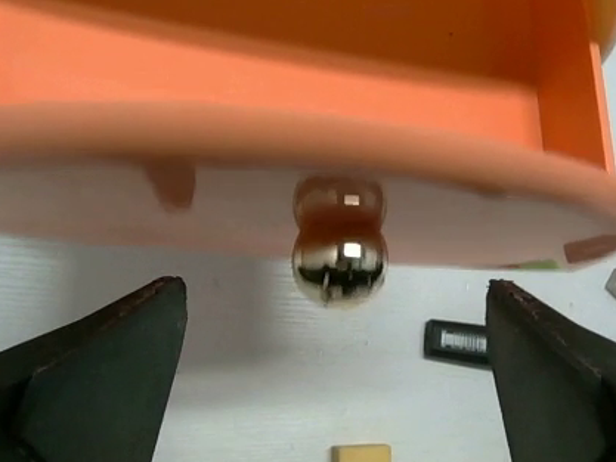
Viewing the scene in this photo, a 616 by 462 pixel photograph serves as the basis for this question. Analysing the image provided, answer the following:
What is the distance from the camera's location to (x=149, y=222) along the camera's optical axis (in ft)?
0.472

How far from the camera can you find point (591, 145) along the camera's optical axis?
174 millimetres

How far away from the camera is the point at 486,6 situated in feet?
0.619

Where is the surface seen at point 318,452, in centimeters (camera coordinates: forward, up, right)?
(33.2, -12.7, 0.6)

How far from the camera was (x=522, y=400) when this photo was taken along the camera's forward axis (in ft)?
0.376

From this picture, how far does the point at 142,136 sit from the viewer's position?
0.308ft

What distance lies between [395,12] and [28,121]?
12.5 centimetres

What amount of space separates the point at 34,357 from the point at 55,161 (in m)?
0.032

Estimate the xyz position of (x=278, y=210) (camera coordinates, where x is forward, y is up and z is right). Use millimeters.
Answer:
(131, 5, -6)

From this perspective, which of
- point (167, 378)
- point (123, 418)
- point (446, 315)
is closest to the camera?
point (123, 418)

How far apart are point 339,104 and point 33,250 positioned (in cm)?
20.7

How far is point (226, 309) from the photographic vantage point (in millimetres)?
335

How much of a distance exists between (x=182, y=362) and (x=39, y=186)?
0.224 metres

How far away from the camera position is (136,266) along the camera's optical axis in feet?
1.067

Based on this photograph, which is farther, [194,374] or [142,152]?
[194,374]

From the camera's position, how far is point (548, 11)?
185 mm

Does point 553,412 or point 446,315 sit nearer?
point 553,412

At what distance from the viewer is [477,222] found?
13.4 cm

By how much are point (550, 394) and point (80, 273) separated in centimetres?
27.1

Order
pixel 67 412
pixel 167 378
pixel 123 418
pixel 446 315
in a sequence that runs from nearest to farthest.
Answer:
pixel 67 412, pixel 123 418, pixel 167 378, pixel 446 315

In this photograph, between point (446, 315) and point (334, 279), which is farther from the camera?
point (446, 315)

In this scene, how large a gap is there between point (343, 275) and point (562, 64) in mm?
115

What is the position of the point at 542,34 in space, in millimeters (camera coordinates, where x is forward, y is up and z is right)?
(190, 67, 80)
